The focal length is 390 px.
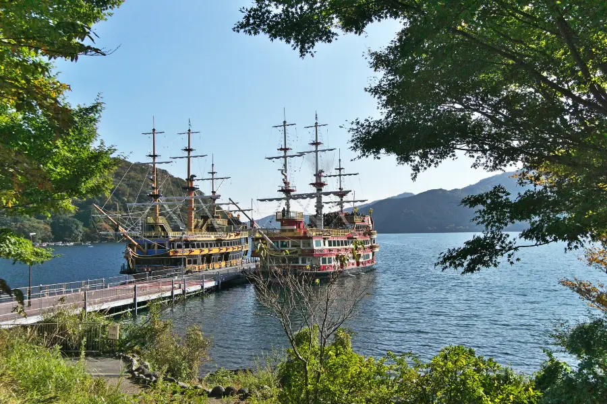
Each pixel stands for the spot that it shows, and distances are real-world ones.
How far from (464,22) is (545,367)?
751cm

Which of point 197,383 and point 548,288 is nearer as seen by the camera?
point 197,383

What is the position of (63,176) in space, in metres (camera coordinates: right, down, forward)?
(-6.62, -0.71, 10.84)

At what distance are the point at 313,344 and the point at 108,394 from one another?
3.97 metres

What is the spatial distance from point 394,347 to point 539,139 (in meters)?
15.4

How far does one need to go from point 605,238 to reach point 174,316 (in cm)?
2444

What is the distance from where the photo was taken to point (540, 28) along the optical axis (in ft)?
21.7

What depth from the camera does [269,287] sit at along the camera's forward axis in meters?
40.9

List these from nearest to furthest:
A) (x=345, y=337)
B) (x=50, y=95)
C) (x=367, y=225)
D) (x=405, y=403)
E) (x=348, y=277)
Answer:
1. (x=50, y=95)
2. (x=405, y=403)
3. (x=345, y=337)
4. (x=348, y=277)
5. (x=367, y=225)

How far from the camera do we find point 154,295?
28359mm

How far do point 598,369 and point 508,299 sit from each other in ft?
99.7

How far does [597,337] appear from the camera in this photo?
7785 millimetres

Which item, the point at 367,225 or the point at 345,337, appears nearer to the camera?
the point at 345,337

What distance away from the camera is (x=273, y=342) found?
21.1 metres

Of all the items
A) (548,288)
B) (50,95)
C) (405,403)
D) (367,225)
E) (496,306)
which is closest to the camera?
(50,95)

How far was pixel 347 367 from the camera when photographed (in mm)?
6148

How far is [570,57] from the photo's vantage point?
7.51 m

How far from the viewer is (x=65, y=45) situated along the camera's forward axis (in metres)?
4.05

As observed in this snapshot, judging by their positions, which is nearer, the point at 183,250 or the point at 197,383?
the point at 197,383

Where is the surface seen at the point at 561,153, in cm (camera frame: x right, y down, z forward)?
(542, -103, 827)

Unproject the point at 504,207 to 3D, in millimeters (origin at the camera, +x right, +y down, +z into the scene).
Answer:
(4153, 105, 8148)

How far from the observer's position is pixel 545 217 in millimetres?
7324

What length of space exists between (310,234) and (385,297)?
1202 cm
